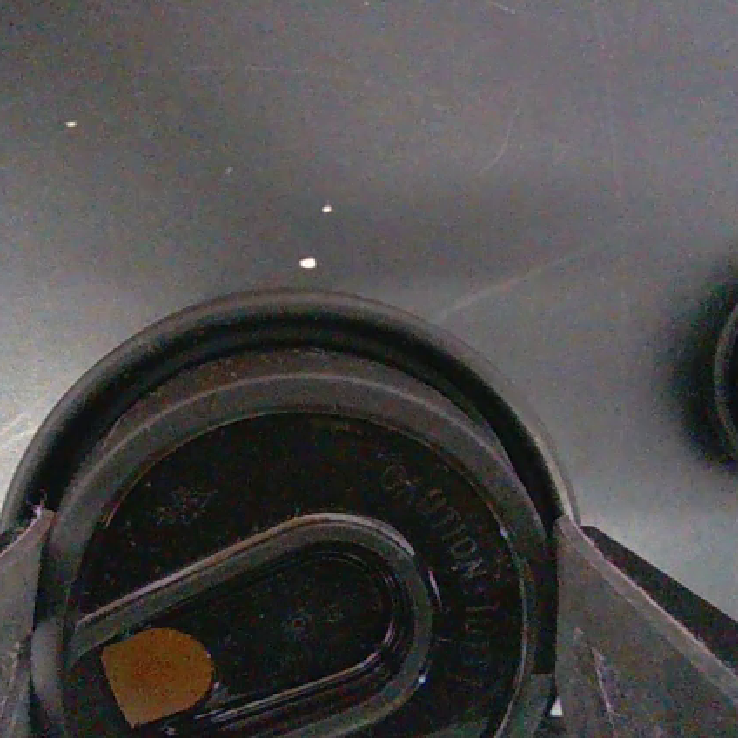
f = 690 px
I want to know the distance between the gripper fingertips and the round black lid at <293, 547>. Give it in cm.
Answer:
0.4
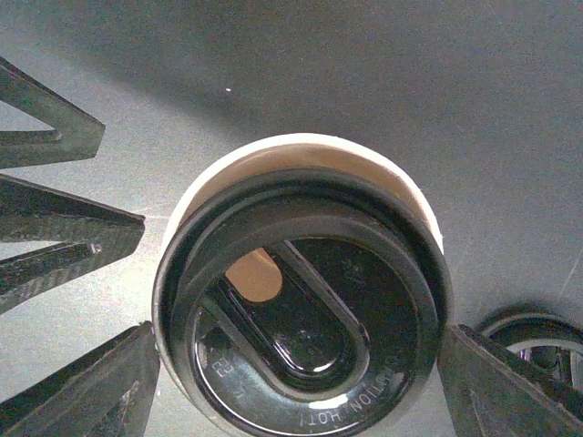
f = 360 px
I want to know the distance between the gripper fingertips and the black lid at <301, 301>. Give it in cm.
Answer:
1.1
